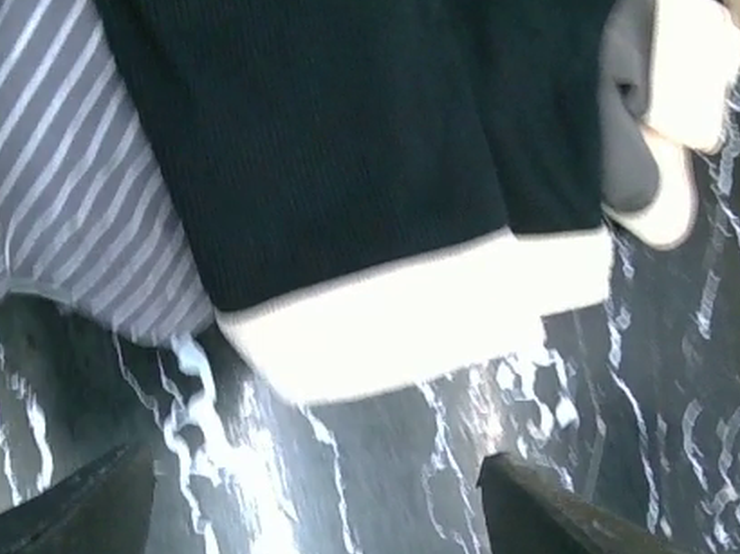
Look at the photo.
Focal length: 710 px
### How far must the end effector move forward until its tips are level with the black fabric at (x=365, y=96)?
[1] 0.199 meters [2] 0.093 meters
2

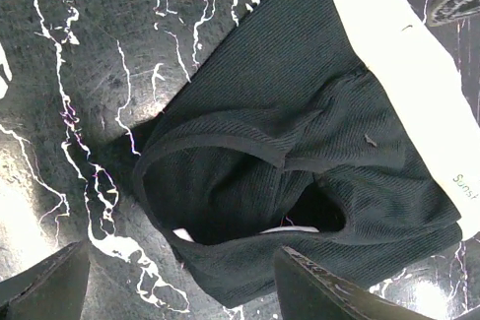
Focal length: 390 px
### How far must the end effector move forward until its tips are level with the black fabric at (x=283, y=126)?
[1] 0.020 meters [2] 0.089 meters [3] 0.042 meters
2

